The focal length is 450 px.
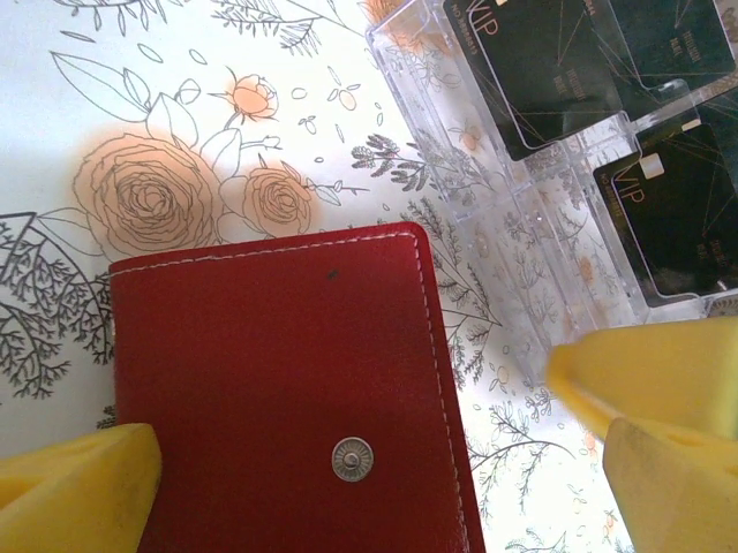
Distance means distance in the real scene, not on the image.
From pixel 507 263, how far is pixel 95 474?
8.55 inches

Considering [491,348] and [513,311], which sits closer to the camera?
[491,348]

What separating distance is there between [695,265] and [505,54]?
0.15 m

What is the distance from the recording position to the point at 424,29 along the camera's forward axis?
0.25 meters

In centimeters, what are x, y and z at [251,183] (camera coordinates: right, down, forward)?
(-4.1, -3.1, 15.1)

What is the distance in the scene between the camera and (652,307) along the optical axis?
248 millimetres

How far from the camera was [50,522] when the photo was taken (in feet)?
0.21

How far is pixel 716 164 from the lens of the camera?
0.728 ft

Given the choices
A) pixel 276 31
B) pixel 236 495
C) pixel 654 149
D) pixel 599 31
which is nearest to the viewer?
pixel 236 495

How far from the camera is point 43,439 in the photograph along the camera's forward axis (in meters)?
0.10

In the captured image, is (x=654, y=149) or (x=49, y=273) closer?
(x=49, y=273)

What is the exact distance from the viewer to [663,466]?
0.249ft

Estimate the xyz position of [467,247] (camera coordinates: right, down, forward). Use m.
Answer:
(0.048, -0.015, 0.227)

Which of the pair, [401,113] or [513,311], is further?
[513,311]

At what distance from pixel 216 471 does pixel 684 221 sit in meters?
0.25

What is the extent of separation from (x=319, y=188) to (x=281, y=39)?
0.202 ft

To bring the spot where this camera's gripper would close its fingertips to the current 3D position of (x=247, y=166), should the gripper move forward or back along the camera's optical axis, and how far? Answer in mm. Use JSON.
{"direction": "forward", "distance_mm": 57}

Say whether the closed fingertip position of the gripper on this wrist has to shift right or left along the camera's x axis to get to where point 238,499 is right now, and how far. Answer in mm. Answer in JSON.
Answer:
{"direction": "left", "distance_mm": 30}

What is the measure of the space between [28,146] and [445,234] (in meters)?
0.16

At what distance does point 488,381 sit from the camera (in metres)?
0.21

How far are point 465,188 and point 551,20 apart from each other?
0.09 meters

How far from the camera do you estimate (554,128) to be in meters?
0.21

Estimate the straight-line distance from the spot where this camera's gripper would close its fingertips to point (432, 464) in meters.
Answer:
0.01

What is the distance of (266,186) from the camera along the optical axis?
15.5cm

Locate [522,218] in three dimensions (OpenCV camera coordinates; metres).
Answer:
(0.091, -0.036, 0.272)

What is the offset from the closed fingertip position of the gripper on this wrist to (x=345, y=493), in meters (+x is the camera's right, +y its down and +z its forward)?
(-0.008, 0.011, -0.001)

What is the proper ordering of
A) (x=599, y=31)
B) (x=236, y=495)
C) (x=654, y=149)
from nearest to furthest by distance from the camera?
(x=236, y=495)
(x=599, y=31)
(x=654, y=149)
